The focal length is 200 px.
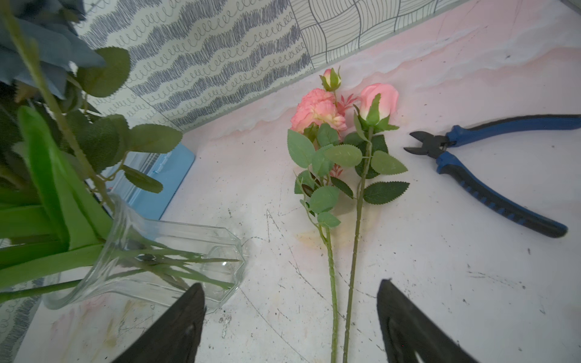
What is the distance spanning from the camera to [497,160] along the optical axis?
0.224 m

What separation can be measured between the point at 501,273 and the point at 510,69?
9.47 inches

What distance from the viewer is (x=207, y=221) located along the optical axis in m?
0.379

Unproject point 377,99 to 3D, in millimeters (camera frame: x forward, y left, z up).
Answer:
(272, -120, 98)

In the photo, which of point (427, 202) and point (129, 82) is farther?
point (129, 82)

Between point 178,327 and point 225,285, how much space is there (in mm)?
227

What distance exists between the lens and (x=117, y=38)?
39.5cm

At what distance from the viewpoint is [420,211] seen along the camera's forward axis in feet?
0.774

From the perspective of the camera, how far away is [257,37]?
0.401 metres

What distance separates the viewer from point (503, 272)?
7.33 inches

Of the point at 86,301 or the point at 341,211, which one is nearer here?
the point at 341,211

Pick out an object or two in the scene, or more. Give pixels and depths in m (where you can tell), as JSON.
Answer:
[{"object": "table", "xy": [440, 267], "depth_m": 0.207}, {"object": "vase", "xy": [176, 251]}]

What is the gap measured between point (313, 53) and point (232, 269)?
0.413 meters

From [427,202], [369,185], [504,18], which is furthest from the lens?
[504,18]

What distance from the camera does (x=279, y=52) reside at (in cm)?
42.6

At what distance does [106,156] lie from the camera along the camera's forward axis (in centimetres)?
17.5

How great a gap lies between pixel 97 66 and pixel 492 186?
1.327 feet

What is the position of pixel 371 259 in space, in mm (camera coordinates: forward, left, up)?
(237, -98, -89)
